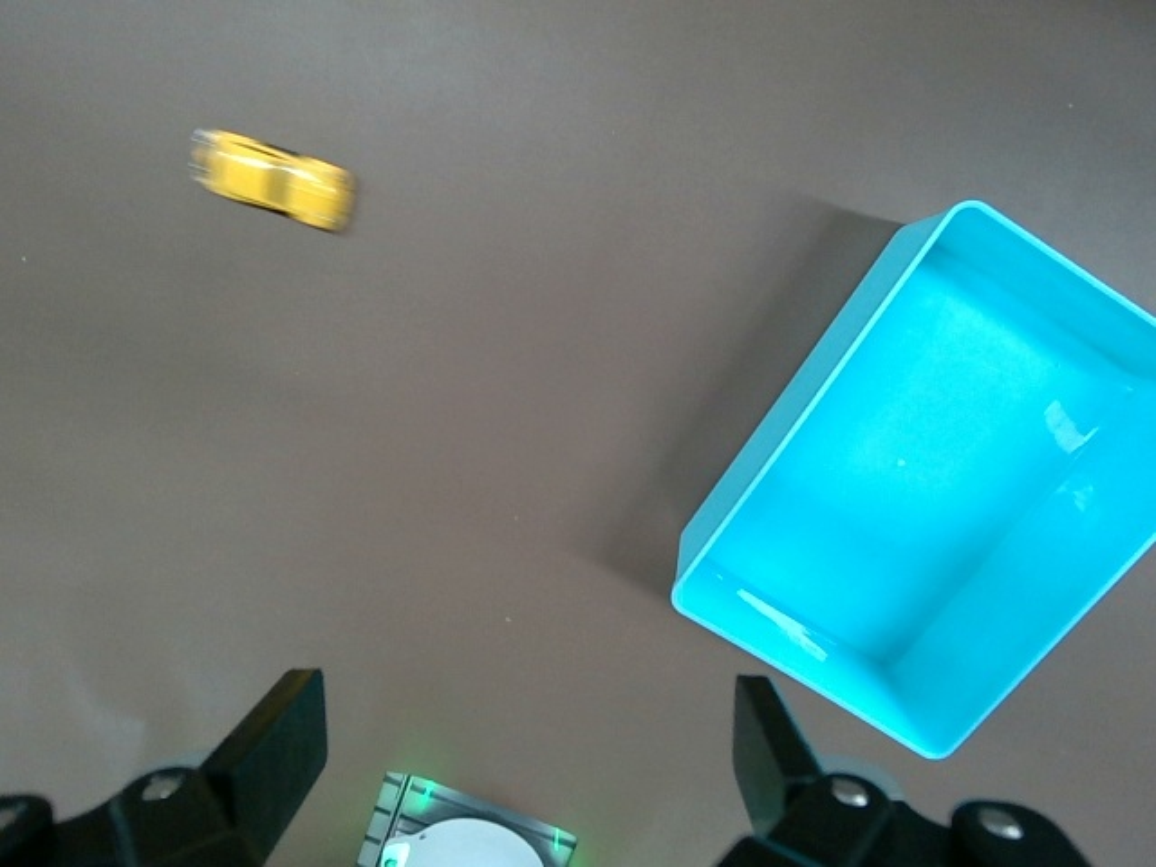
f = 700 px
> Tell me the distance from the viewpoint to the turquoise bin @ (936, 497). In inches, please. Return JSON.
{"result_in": 22.0}
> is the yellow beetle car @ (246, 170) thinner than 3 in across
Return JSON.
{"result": true}
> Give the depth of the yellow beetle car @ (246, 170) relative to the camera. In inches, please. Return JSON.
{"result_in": 20.8}
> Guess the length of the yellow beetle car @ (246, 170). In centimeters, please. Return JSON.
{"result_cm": 12.9}
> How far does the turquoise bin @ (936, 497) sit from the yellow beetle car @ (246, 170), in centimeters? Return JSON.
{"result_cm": 59.6}
